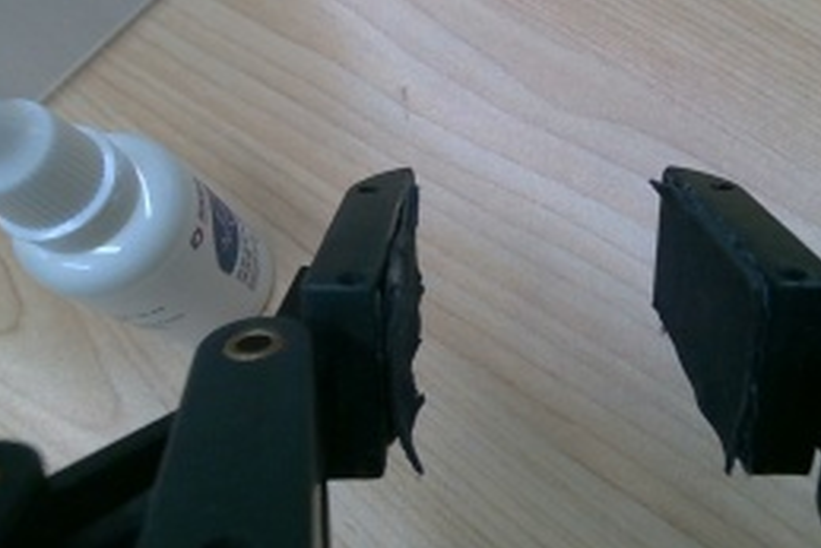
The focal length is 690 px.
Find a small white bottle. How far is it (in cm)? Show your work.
Position in the image: (128, 235)
Endpoints: (56, 288), (123, 134)
Size in the image = √((123 - 56)² + (288 - 134)²) = 168 px
Real size ≈ 2.7 cm
Distance = focal length × real size / size in the image = 690 × 2.7 / 168 = 11.1 cm
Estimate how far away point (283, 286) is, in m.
0.16
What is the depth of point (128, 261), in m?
0.11
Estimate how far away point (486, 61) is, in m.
0.18
